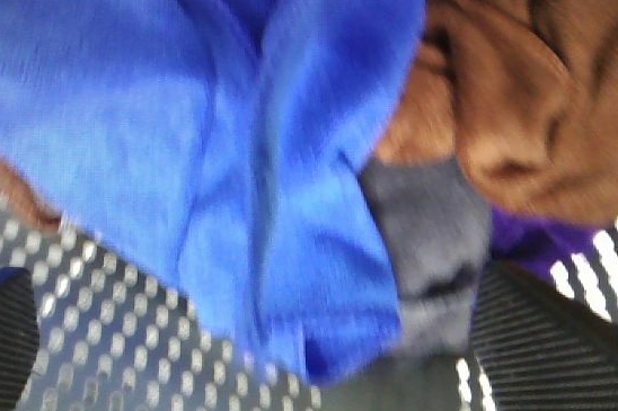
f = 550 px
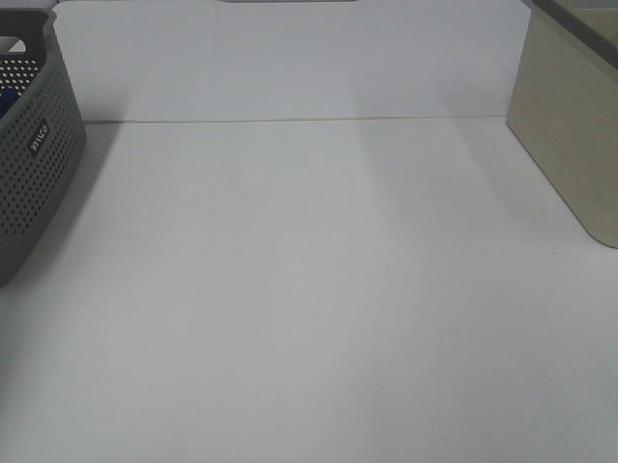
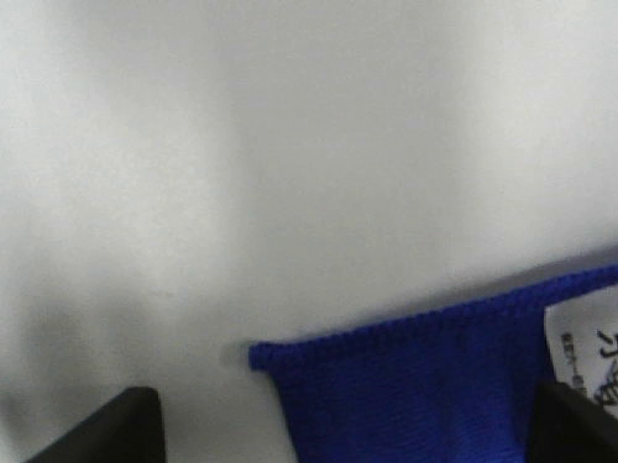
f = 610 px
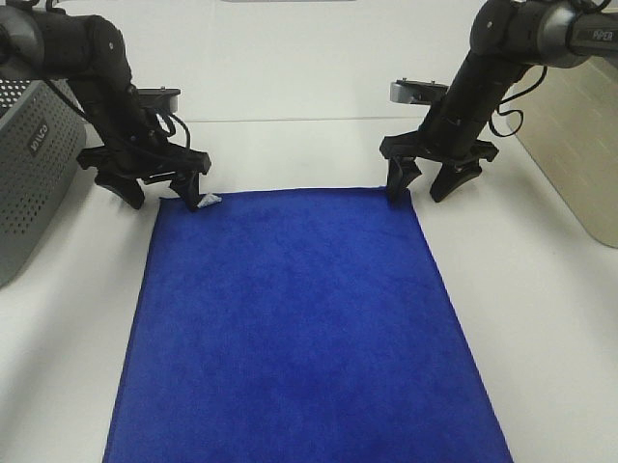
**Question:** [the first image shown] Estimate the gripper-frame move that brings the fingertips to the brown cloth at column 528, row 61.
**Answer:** Approximately 3.4 in to the right, 1.5 in up and 2.8 in forward.

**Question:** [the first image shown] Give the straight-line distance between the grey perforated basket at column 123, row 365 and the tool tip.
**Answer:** The gap is 4.6 in.

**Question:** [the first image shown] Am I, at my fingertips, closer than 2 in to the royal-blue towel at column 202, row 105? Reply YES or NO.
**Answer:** NO.

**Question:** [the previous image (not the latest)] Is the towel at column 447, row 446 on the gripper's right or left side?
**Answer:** Right, I think.

